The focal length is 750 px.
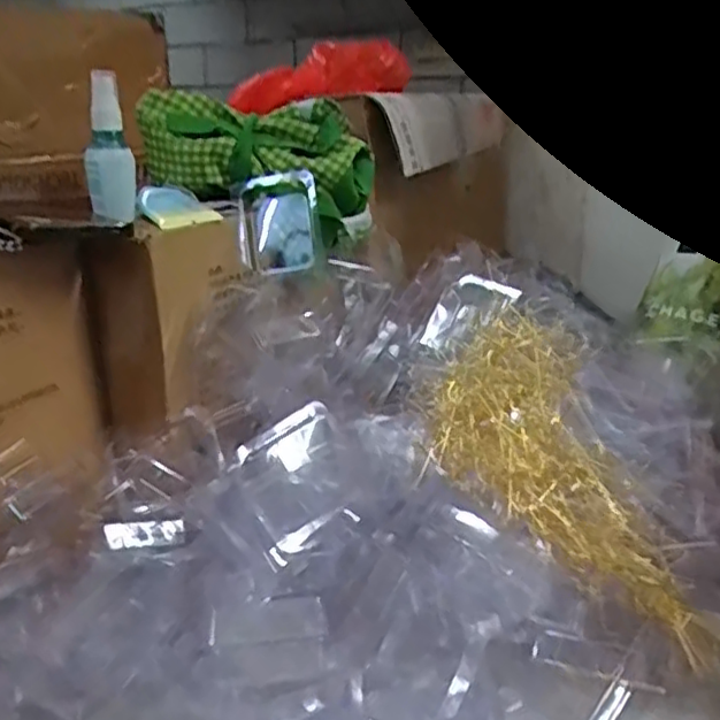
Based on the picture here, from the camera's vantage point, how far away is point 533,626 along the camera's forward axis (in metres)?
0.487

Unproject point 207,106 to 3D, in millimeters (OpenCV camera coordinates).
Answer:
(-144, -239, 704)

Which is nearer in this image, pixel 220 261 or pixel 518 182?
pixel 220 261

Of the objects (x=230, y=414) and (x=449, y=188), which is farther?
(x=449, y=188)

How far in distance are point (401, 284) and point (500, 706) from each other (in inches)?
13.99

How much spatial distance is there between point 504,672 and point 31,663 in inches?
12.80

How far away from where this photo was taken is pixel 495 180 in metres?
1.041

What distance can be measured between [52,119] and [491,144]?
20.85 inches

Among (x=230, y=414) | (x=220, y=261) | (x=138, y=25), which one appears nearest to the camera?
(x=230, y=414)

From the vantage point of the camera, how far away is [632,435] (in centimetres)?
58.5

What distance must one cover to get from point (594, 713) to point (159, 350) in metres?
0.410

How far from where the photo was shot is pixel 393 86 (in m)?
0.827

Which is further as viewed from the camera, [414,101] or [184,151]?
[414,101]

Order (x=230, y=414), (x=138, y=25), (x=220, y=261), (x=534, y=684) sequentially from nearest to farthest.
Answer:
(x=534, y=684) < (x=230, y=414) < (x=220, y=261) < (x=138, y=25)

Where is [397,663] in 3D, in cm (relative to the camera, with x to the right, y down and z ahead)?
(2.4, 19.7, 48.4)

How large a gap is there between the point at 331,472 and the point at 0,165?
466 mm

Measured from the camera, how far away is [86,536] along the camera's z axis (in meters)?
0.558

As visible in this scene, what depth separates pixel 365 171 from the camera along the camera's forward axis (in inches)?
27.85

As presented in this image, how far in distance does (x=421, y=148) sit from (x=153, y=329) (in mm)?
373

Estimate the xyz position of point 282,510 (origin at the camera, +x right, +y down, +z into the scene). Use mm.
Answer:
(-53, 103, 513)

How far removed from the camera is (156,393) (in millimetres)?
629

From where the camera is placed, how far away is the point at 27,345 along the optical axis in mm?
568

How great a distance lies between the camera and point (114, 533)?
556 millimetres
